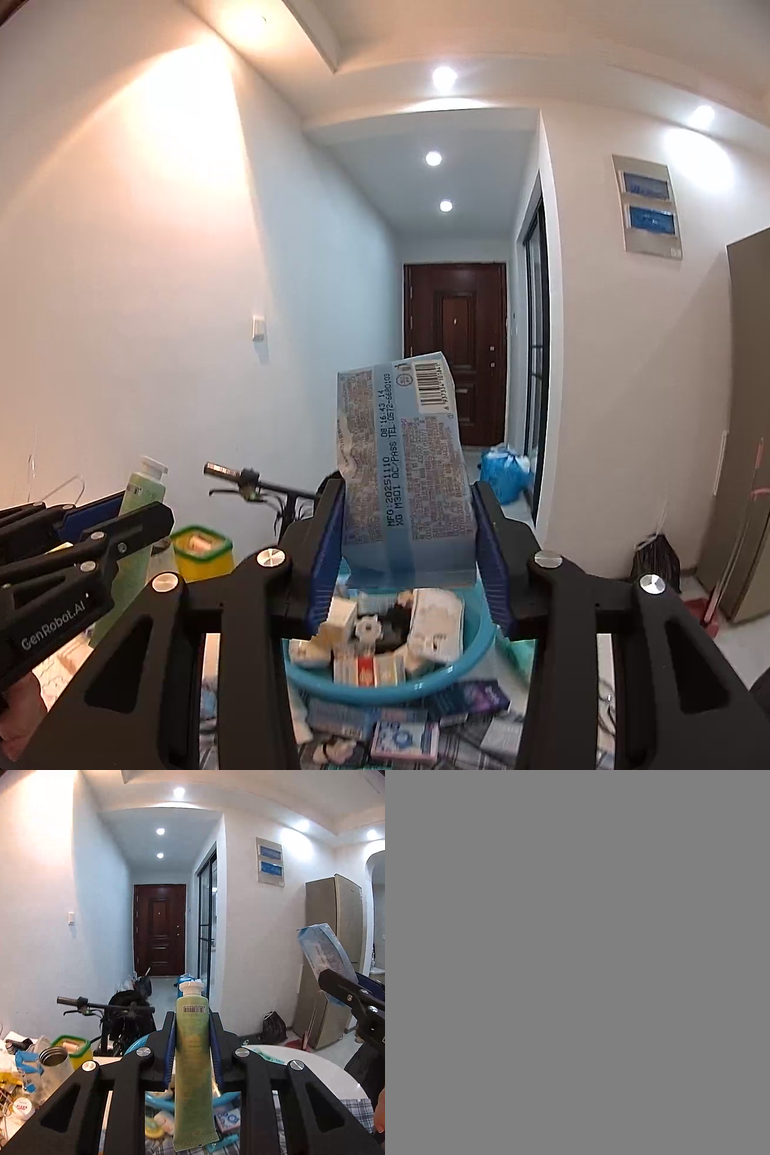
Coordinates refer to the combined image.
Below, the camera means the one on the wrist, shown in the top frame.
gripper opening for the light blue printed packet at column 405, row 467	0.038 m
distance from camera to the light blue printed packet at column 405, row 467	0.107 m
